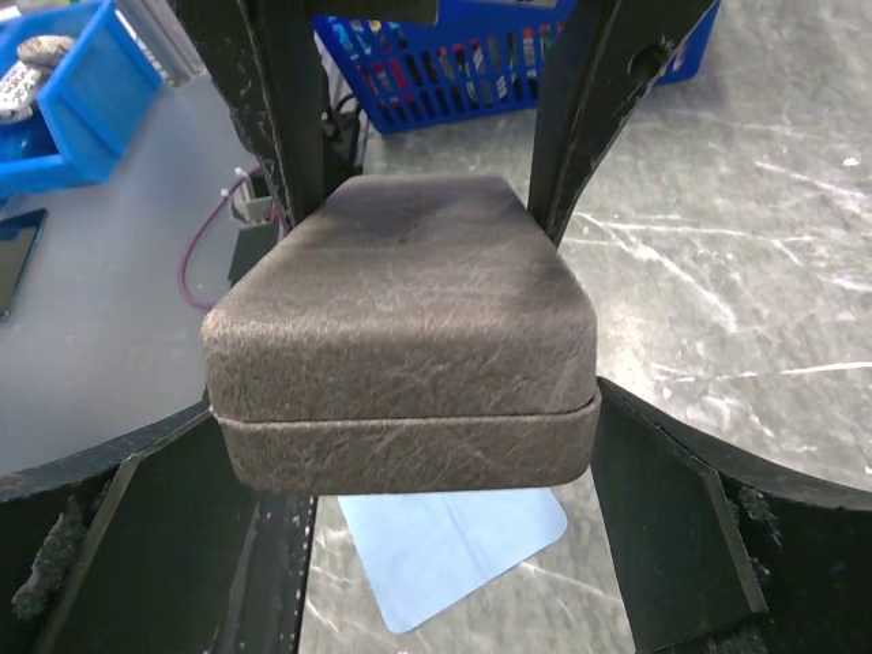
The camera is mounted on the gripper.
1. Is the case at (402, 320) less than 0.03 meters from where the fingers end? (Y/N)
N
